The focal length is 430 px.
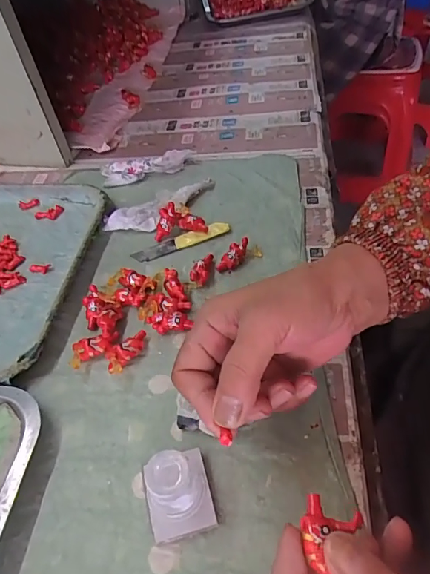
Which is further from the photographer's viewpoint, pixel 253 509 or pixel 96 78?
pixel 96 78

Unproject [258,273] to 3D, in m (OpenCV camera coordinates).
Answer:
(0.042, -0.013, 0.413)

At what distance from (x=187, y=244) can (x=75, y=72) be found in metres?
0.477

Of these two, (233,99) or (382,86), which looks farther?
(382,86)

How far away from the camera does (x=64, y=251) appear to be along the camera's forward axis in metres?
0.454

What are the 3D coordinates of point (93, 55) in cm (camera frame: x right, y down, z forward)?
(-21.3, -40.7, 74.7)

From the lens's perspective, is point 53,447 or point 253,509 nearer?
point 253,509

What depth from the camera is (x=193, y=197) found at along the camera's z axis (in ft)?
1.629

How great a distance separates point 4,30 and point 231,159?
0.279 metres

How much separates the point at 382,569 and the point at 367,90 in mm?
1215

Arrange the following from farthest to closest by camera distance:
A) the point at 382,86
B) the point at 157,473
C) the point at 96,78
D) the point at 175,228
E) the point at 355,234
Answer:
the point at 382,86 → the point at 96,78 → the point at 175,228 → the point at 355,234 → the point at 157,473

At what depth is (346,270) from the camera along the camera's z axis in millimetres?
266

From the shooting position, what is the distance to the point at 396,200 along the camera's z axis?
30.2 cm

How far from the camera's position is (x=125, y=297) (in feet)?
1.303

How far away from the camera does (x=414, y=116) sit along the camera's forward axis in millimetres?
1431

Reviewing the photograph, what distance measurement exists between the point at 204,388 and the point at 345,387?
0.421ft

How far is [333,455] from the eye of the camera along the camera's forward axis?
0.297m

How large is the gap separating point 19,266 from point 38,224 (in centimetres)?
6.6

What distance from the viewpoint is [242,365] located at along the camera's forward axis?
0.767 feet

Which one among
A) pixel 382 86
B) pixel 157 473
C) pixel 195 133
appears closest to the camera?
pixel 157 473

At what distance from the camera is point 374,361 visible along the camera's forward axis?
1.397 ft

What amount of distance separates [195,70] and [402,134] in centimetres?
95.7

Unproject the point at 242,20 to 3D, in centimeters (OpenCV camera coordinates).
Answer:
(5.0, -49.7, 79.3)
